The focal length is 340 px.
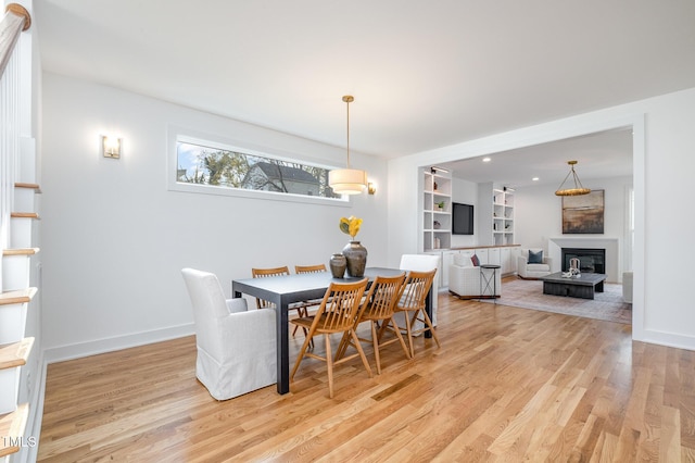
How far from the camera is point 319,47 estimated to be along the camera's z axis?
8.96 ft

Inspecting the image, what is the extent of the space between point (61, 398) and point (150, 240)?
170 cm

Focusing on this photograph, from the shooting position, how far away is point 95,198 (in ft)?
11.1

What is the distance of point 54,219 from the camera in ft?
10.4

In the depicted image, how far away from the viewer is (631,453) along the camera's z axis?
1.82 metres

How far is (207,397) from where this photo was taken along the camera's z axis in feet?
8.04

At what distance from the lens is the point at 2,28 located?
138 cm

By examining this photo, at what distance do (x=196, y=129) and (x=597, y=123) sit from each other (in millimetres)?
4853

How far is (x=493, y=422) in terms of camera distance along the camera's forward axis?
83.4 inches

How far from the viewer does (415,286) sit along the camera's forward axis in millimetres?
3363

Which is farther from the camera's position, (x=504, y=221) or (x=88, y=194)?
(x=504, y=221)

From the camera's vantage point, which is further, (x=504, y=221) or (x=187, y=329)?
(x=504, y=221)

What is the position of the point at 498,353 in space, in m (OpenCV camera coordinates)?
(1.49, 1.20, 3.32)

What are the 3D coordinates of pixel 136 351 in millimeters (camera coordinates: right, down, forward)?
(-2128, 1209, 3391)

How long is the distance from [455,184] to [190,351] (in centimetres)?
725

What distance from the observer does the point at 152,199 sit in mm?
3736

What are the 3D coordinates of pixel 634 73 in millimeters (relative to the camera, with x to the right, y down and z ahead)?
(2702, -1486, 3166)

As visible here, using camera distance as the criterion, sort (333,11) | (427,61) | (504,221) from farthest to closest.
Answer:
(504,221), (427,61), (333,11)

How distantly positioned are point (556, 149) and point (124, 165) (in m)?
6.49

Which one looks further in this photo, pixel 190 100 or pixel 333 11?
pixel 190 100

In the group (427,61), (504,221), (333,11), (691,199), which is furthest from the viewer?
(504,221)

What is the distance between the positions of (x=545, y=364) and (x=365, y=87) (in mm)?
3150

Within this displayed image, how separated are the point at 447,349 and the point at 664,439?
5.60 feet
